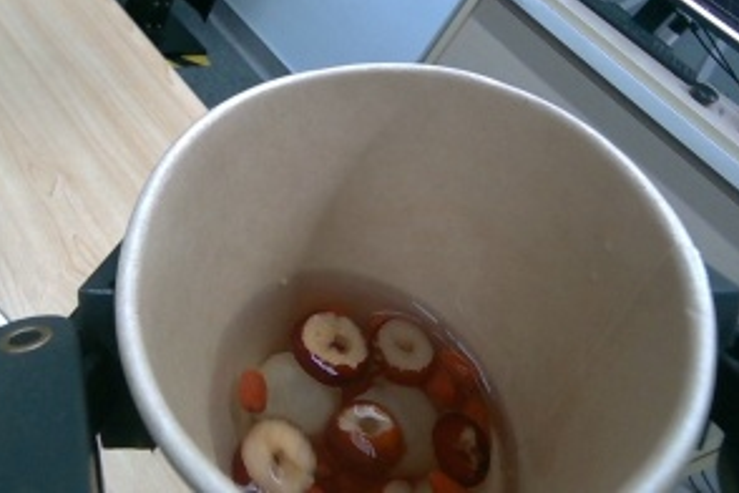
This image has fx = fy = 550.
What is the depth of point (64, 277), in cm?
34.7
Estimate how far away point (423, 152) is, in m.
0.110
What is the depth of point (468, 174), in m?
0.108
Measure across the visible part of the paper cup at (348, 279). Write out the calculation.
Physical size ≈ 7.3 cm
Endpoints: (116, 279), (705, 279)
Apparent size = 705 − 116 = 589 px
